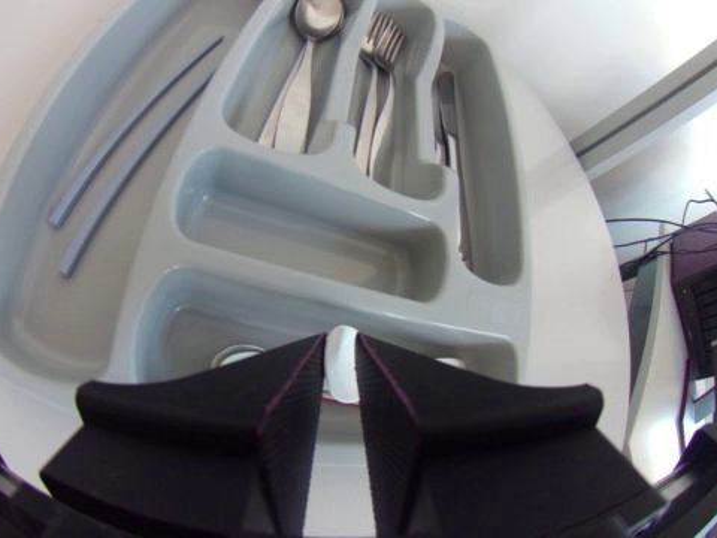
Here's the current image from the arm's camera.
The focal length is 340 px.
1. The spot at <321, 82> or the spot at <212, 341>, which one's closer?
spot at <212, 341>
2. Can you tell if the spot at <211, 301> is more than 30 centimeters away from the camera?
No.
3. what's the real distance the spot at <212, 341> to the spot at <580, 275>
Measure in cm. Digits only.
35.0
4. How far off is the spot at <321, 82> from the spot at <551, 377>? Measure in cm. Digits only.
29.3
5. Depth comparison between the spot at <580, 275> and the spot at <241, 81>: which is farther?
spot at <580, 275>
